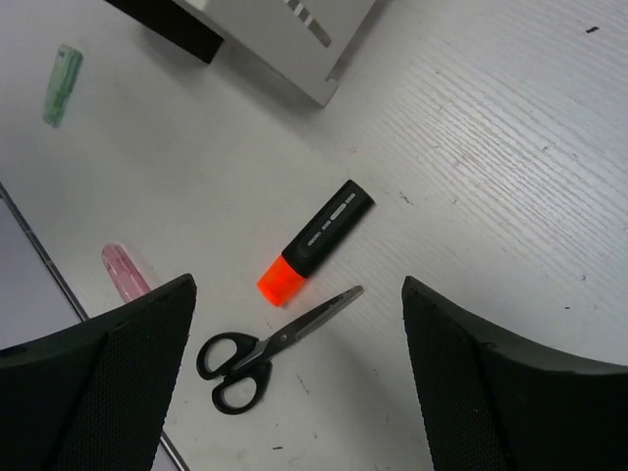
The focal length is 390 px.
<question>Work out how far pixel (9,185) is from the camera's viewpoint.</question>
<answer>46.3 cm</answer>
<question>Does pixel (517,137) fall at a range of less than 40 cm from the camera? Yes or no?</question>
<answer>yes</answer>
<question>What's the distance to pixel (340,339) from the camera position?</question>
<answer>27.3 cm</answer>
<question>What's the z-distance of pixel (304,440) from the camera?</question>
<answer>28.5 cm</answer>
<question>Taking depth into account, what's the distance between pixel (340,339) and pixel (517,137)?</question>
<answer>17.2 cm</answer>
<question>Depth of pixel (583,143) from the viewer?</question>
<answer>21.2 cm</answer>
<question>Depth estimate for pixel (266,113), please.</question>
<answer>30.3 cm</answer>
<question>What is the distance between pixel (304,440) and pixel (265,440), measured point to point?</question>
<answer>3.5 cm</answer>
